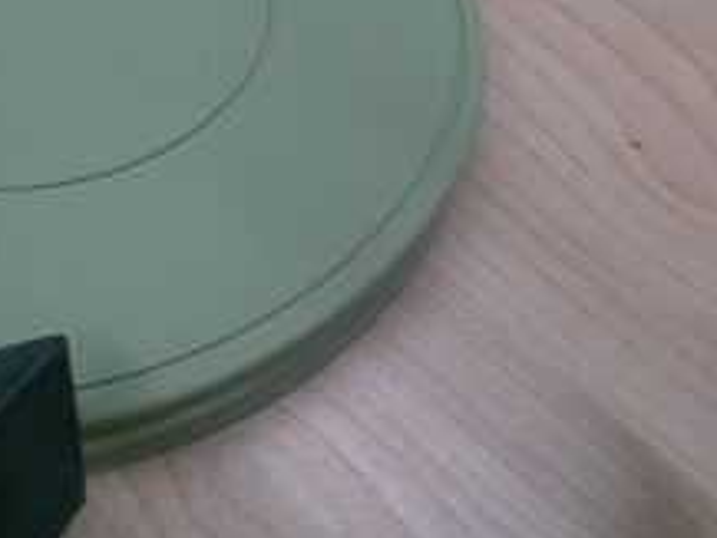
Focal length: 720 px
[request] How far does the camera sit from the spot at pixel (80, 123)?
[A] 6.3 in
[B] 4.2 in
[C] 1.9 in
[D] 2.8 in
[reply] [B]
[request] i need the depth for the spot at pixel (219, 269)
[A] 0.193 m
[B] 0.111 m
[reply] [B]
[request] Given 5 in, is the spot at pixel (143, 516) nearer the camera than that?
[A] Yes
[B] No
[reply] [A]
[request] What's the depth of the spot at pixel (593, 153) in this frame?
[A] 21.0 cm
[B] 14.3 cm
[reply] [B]
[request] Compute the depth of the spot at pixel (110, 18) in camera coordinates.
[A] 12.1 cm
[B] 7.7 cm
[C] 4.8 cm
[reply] [A]
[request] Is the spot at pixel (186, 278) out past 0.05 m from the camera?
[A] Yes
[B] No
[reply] [A]
